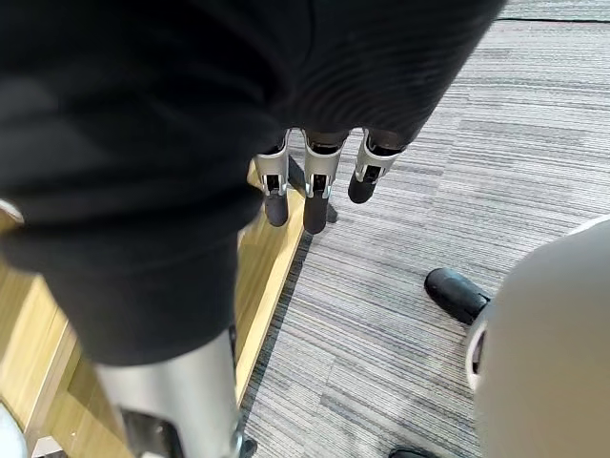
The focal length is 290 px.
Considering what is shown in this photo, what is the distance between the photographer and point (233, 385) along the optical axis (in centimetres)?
6.9

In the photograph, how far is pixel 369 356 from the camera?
561 millimetres

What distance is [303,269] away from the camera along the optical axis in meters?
0.659

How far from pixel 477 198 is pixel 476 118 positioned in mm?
168

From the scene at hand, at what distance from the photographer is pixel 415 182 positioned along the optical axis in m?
0.597

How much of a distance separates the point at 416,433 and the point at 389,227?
37.7 centimetres

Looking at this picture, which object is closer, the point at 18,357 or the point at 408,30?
the point at 408,30

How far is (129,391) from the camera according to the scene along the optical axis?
0.056m

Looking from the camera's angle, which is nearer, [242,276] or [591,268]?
[591,268]

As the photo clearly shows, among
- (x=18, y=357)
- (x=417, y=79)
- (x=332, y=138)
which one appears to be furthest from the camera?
(x=18, y=357)

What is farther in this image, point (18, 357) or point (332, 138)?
point (18, 357)

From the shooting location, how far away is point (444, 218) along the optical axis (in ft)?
1.837

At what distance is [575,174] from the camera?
0.491 meters

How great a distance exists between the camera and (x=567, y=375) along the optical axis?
0.495 ft

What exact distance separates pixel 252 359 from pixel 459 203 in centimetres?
50.0

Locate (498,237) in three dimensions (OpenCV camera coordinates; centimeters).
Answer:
(36.1, -0.2, 51.8)

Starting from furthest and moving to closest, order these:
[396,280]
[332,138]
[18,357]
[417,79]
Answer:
1. [396,280]
2. [18,357]
3. [332,138]
4. [417,79]

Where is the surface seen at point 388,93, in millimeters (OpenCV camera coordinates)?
(20, -31, 62)

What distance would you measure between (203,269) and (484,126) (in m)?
0.678

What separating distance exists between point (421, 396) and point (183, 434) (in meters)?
0.568

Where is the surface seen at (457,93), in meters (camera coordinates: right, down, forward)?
(0.333, -0.300, 0.601)

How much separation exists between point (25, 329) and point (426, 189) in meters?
0.644

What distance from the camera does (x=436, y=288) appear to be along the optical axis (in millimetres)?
525
